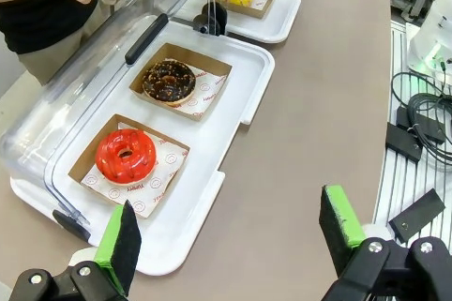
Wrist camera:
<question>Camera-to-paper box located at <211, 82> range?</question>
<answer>615 millimeters.</answer>
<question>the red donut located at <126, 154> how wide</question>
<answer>89 millimeters.</answer>
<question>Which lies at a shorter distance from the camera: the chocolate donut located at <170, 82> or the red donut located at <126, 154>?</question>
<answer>The red donut.</answer>
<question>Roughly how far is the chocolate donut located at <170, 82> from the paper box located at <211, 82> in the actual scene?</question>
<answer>77 millimeters.</answer>
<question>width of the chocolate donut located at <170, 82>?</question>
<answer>90 millimeters.</answer>
